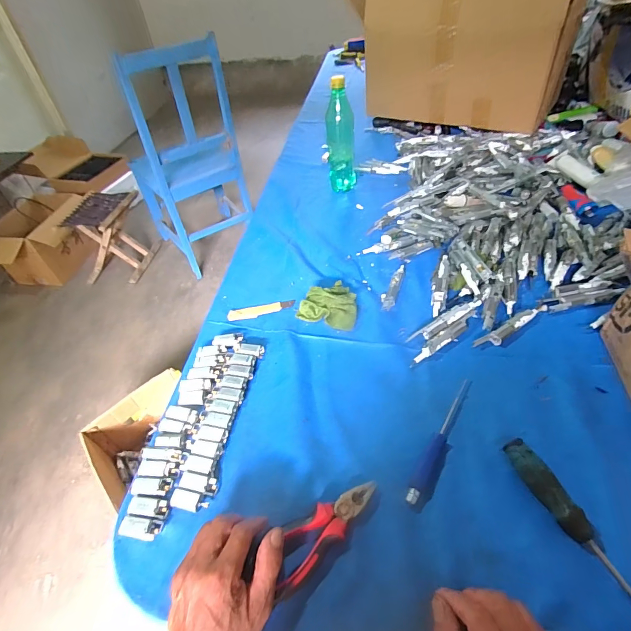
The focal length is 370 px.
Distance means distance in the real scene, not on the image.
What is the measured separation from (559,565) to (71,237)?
2.03 m

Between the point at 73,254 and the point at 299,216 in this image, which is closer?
the point at 299,216

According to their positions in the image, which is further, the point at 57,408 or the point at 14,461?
the point at 57,408

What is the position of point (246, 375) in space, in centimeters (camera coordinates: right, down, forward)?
(-10.1, 8.8, 54.5)

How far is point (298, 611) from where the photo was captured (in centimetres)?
36.8

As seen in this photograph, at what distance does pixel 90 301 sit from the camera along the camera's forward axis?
5.515 ft

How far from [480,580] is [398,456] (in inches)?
5.39

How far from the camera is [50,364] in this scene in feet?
4.78

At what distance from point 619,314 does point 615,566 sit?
299mm

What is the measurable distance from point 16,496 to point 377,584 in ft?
4.02

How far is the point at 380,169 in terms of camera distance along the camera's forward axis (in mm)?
934

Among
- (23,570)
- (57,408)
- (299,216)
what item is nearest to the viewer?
(299,216)

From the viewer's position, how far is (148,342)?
1.50 m

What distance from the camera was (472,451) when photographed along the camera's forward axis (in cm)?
43.6

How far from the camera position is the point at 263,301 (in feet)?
2.18

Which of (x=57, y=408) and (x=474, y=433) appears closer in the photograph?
(x=474, y=433)

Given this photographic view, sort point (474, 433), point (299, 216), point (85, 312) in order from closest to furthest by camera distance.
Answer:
point (474, 433) → point (299, 216) → point (85, 312)

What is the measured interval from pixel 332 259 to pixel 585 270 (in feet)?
1.41

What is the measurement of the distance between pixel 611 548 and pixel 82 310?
1.87 meters

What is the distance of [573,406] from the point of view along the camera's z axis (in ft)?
1.53

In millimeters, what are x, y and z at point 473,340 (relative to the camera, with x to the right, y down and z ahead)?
(236, 38, 556)

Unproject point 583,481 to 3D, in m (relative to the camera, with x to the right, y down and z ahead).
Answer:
(0.290, 0.180, 0.403)

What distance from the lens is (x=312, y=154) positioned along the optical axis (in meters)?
1.03
